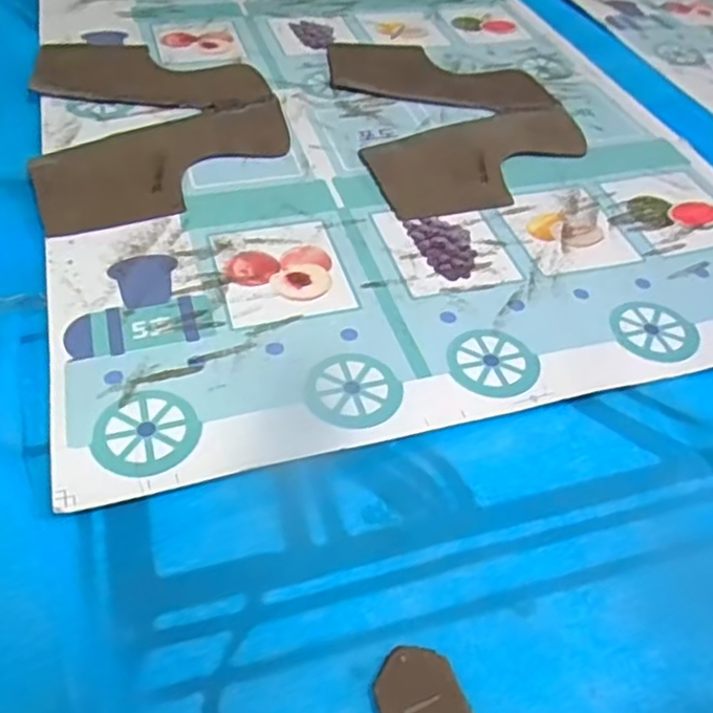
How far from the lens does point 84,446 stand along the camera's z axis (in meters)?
0.258

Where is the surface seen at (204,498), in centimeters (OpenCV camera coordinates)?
(-5.6, 5.2, 25.4)

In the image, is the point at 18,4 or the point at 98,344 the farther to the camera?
the point at 18,4

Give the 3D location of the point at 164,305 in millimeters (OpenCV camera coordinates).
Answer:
(-87, -23, 314)

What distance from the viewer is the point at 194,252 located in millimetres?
338

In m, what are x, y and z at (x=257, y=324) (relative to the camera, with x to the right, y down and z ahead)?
(-0.044, -0.014, 0.310)

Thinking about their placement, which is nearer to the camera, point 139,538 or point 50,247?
point 139,538

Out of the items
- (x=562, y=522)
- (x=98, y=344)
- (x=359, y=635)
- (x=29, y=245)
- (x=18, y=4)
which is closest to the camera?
(x=359, y=635)

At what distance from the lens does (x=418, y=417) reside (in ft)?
0.921

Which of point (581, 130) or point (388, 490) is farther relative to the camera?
point (581, 130)

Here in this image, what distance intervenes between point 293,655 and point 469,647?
2.24 inches

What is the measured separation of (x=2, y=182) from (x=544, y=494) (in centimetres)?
31.2

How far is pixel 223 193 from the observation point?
372 mm

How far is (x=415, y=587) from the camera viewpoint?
239 mm

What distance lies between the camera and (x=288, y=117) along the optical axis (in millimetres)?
427

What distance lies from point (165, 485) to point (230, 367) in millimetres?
60

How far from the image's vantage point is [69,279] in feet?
1.050

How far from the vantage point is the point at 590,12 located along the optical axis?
0.565 metres

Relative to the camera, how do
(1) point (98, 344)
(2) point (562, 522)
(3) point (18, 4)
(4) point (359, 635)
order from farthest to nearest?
1. (3) point (18, 4)
2. (1) point (98, 344)
3. (2) point (562, 522)
4. (4) point (359, 635)

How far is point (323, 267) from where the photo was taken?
0.339m

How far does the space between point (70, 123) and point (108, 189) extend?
0.249 feet

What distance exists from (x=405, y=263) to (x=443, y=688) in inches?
7.88

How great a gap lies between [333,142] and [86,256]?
0.164 metres
